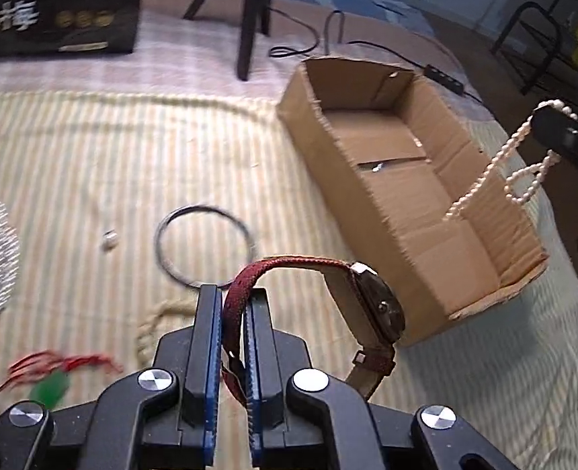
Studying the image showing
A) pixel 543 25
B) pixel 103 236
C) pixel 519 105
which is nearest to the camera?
pixel 103 236

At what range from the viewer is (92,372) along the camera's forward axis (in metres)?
0.22

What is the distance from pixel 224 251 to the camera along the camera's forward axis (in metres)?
0.29

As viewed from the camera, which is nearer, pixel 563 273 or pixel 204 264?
pixel 204 264

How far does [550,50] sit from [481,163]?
168.6 centimetres

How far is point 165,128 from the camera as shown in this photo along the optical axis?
0.33 metres

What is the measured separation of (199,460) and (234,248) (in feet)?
0.77

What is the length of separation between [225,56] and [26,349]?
363mm

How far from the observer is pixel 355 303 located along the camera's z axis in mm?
135

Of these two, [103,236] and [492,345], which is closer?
[103,236]

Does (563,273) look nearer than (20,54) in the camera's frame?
No

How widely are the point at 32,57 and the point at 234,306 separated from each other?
372 millimetres

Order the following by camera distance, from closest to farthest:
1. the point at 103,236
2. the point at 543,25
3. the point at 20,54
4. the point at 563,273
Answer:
the point at 103,236 < the point at 20,54 < the point at 563,273 < the point at 543,25

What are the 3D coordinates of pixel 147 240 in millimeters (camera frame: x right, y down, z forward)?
(-98, 5, 277)

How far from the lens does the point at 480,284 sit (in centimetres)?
36.3

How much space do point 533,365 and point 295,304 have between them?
0.26m

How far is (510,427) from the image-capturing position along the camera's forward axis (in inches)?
11.76

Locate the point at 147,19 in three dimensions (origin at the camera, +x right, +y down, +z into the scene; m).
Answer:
(-0.162, -0.254, 0.422)

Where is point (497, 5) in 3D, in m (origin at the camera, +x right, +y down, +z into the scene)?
(1.199, -1.201, 1.819)

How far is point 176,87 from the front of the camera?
14.52 inches

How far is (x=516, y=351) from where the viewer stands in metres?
0.34

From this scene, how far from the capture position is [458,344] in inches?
12.82

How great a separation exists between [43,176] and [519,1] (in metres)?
2.47
